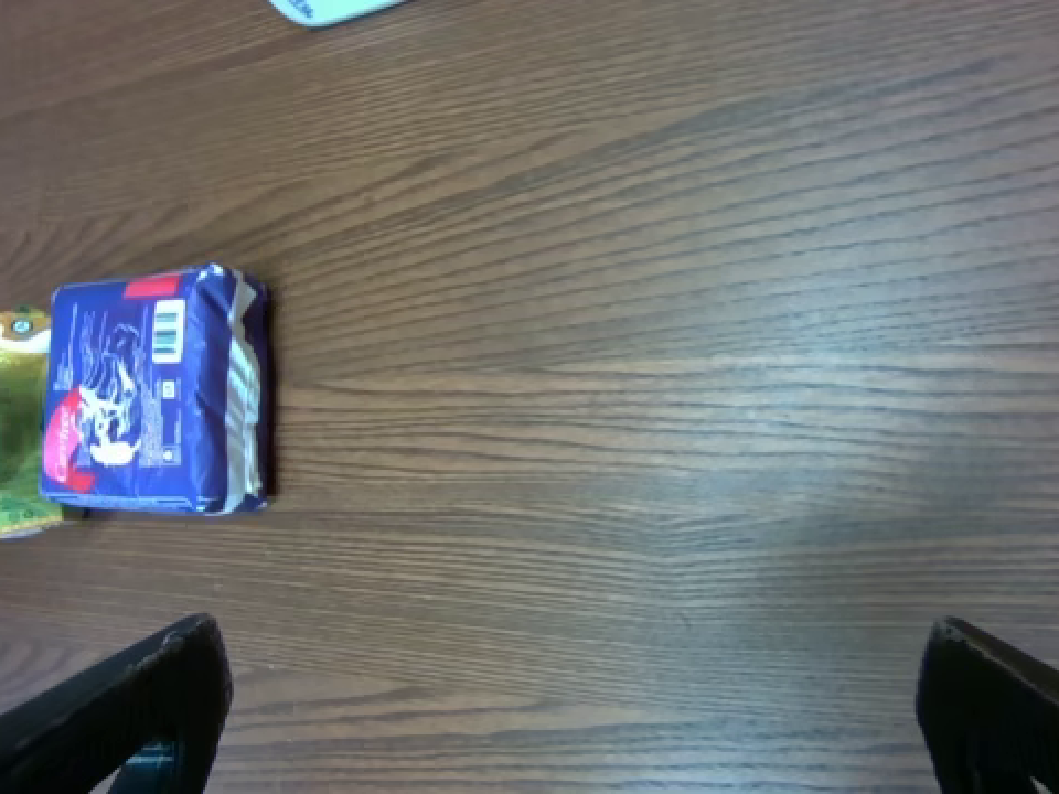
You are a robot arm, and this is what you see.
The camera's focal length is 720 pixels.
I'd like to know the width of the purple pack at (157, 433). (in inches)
About 5.1 inches

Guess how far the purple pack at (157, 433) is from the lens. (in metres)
About 0.375 metres

